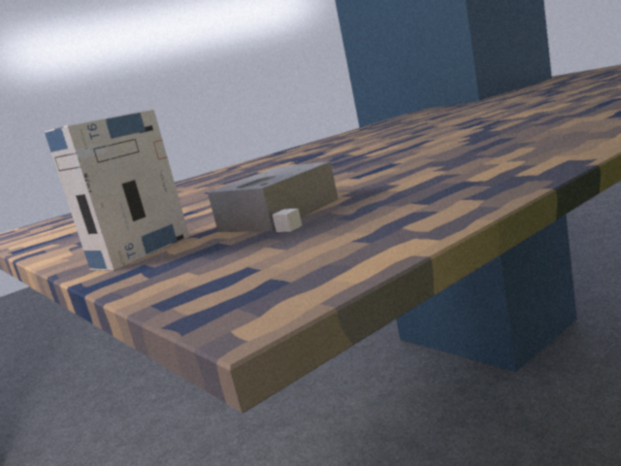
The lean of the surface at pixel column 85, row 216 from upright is 0 degrees.
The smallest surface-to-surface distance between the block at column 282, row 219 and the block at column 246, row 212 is 0.8 cm.
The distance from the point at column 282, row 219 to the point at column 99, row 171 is 19.0 cm.
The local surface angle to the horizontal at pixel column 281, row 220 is 90 degrees.
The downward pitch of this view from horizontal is 14 degrees.
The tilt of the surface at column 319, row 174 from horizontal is 90 degrees.
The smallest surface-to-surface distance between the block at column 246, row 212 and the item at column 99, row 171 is 3.5 cm.
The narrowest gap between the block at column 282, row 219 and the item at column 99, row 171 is 12.8 cm.
